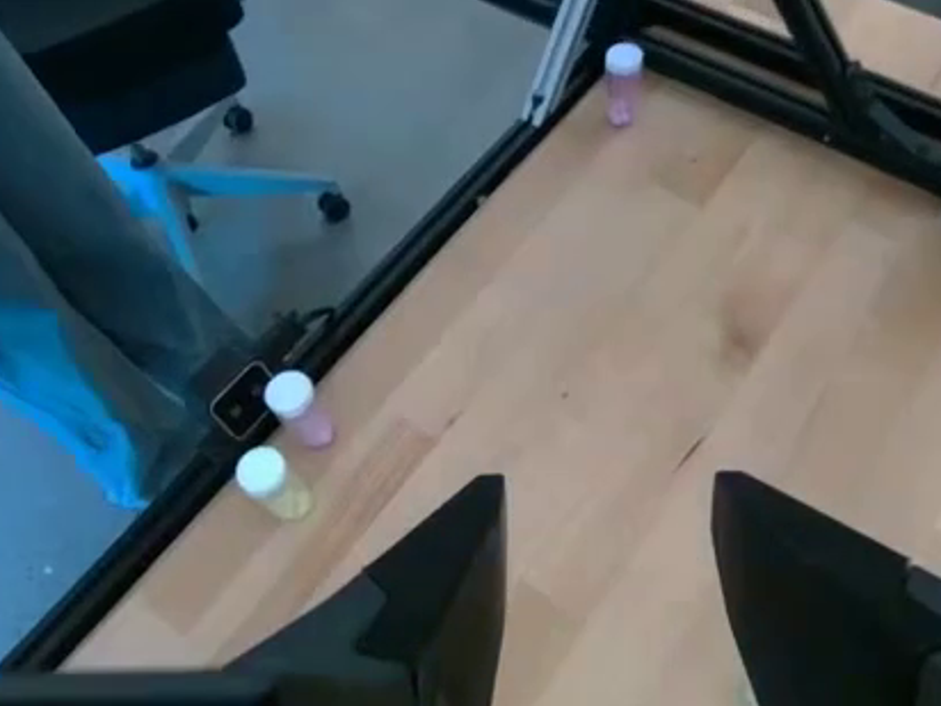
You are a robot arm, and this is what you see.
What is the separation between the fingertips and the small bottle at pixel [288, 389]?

Distance is 0.361 m.

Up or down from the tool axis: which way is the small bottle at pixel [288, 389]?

Shift down.

